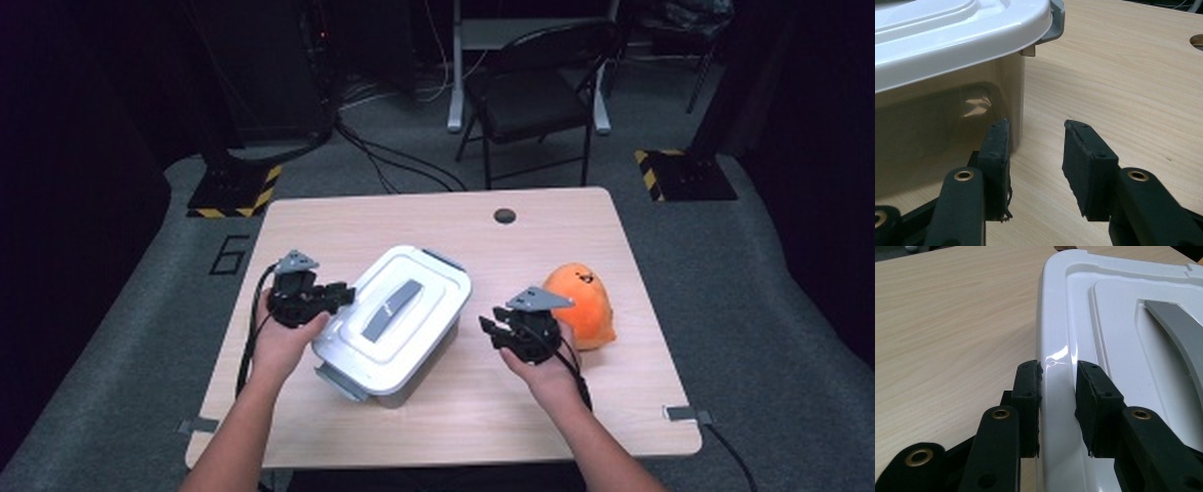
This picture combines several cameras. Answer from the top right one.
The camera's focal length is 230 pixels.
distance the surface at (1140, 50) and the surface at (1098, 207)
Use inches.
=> As the crow flies, the surface at (1140, 50) to the surface at (1098, 207) is 11.8 in.
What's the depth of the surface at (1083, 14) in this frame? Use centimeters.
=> From the lens, the surface at (1083, 14) is about 40.0 cm away.
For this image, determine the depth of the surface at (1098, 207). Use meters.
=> From the lens, the surface at (1098, 207) is about 0.080 m away.
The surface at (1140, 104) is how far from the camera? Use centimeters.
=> From where the picture was taken, the surface at (1140, 104) is about 26.1 cm away.
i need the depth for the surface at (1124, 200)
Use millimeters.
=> From where the picture was taken, the surface at (1124, 200) is about 67 mm away.
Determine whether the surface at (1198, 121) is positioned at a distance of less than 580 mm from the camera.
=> yes
